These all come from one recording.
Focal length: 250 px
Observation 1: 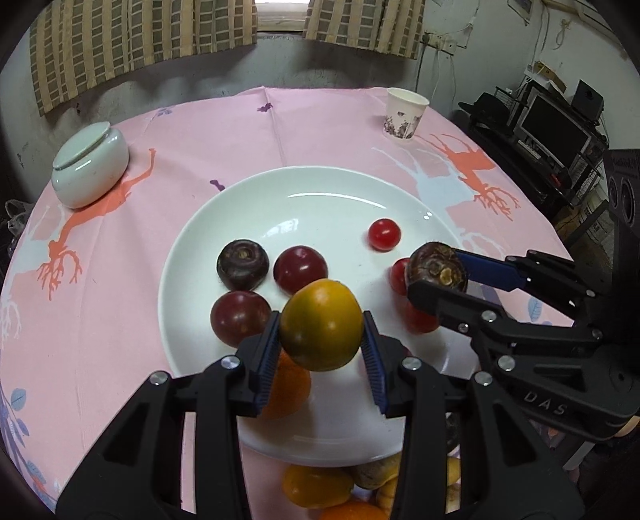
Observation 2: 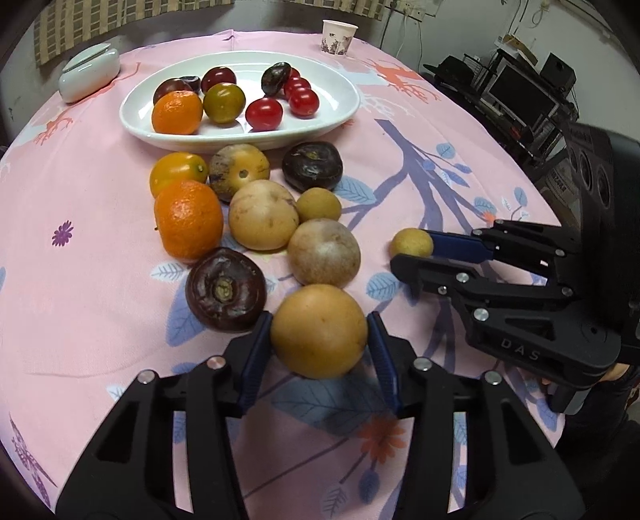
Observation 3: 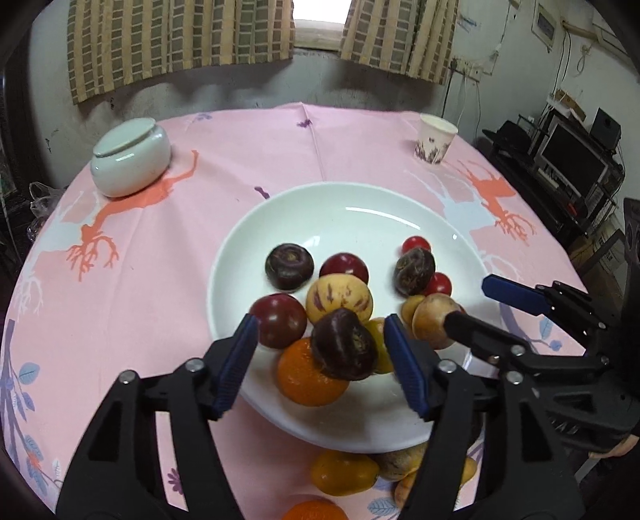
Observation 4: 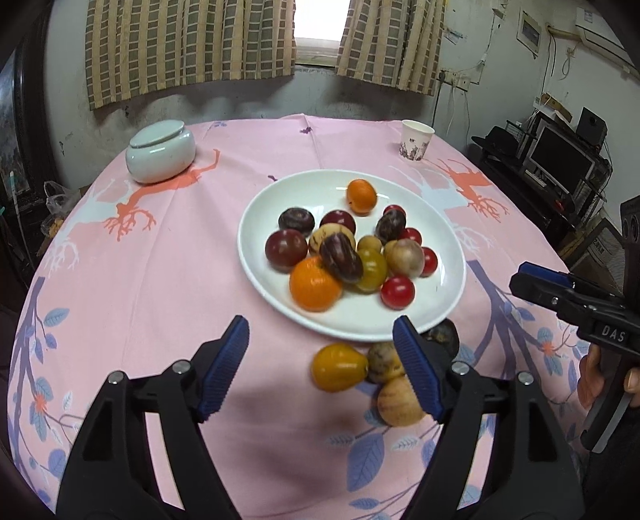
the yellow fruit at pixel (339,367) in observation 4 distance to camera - 6.4 inches
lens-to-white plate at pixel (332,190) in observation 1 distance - 9.7 inches
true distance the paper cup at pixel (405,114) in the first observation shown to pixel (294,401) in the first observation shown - 15.6 inches
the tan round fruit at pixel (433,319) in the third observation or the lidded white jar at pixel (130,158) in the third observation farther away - the lidded white jar
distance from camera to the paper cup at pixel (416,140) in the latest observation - 17.1 inches
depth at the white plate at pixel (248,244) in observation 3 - 8.3 inches
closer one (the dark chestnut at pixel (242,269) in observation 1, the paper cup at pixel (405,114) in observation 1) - the dark chestnut
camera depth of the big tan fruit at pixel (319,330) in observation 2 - 3.8 inches
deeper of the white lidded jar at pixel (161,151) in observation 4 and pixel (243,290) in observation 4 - the white lidded jar at pixel (161,151) in observation 4
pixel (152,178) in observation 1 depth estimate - 10.2 inches
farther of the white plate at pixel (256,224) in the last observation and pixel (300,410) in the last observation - the white plate at pixel (256,224) in the last observation
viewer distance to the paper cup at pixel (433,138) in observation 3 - 13.7 inches
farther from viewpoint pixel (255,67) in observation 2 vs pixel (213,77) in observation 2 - pixel (255,67) in observation 2
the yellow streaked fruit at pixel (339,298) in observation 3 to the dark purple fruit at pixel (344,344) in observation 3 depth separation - 1.1 inches
